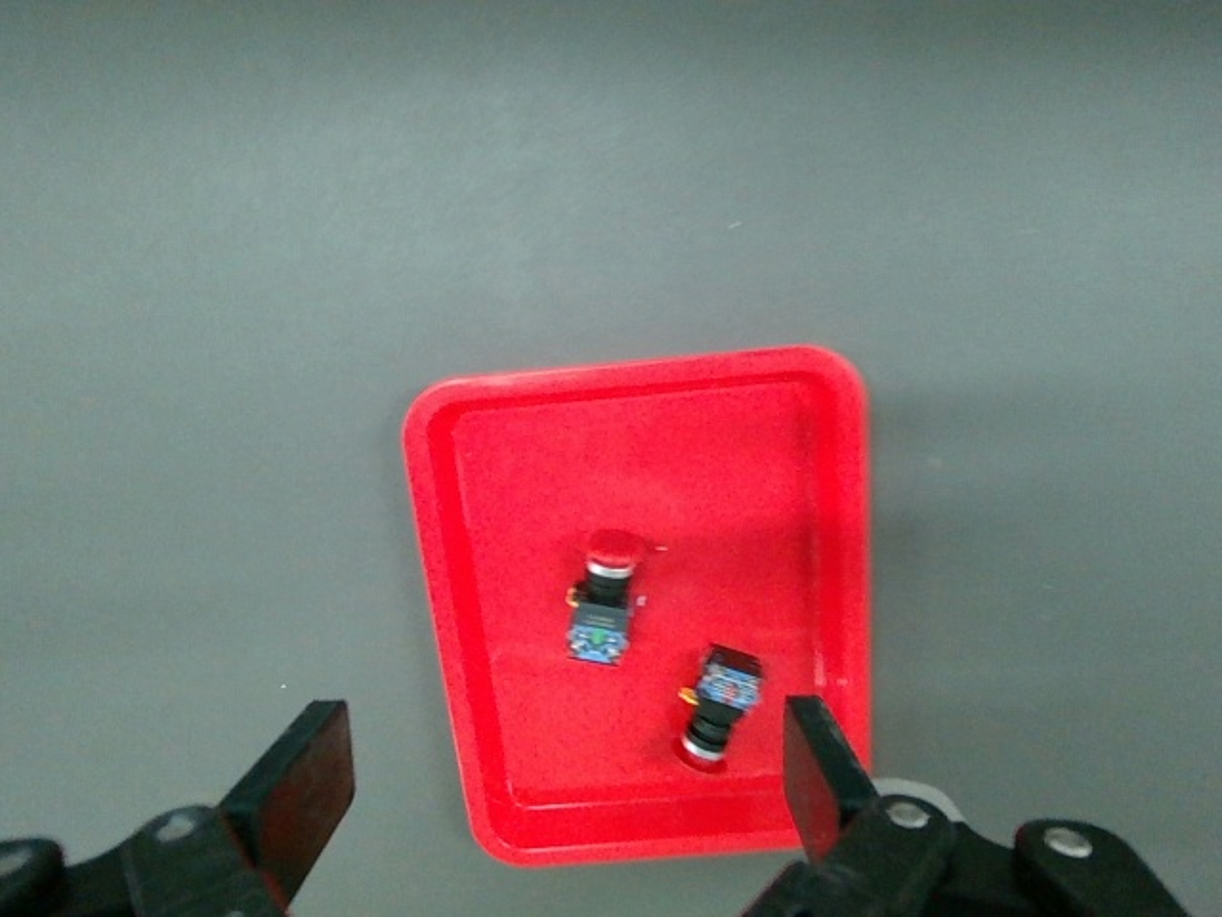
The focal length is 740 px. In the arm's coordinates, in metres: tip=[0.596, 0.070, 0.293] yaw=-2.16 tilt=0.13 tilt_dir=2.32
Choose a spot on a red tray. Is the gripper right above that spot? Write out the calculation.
Red tray: pixel (728, 457)
Going straight down, the gripper lands at: (614, 463)
Error right in the image ≈ 0.070 m
Error up in the image ≈ 0.003 m
Image right, in the arm's axes = (cos(yaw), sin(yaw)) = (cos(-2.16), sin(-2.16)) = (-0.556, -0.831)
Image up, in the arm's axes = (-sin(yaw), cos(yaw)) = (0.831, -0.556)
Move = error right · image right + error up · image up = 0.070 · (-0.556, -0.831) + 0.003 · (0.831, -0.556) = (-0.036, -0.060) m
New position = tip + move = (0.596, 0.070) + (-0.036, -0.060) = (0.560, 0.010) m
Length of the move = √((-0.036)² + (-0.060)²) = 0.070 m
Lined up (within 0.02 m)? 0.070 ≥ 0.02, so no
